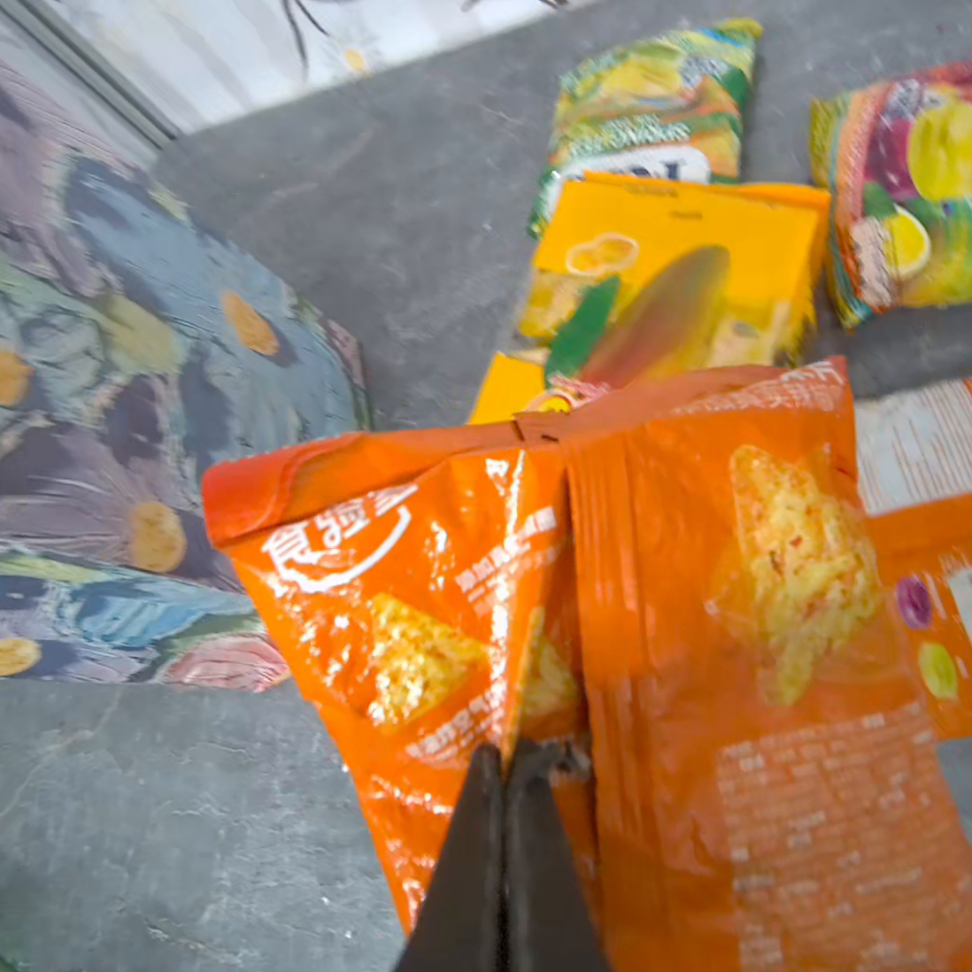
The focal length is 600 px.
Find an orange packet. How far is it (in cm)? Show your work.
Location: (784, 851)
Opposite edges: (594, 759), (908, 673)
Apparent span = √((908 - 594)² + (759 - 673)²) = 326 px
Physical span ≈ 5.1 cm
Depth = focal length × physical span / apparent span = 600 × 5.1 / 326 = 9.4 cm
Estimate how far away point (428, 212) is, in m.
0.47
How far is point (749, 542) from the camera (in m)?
0.10
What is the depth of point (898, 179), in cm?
27.8
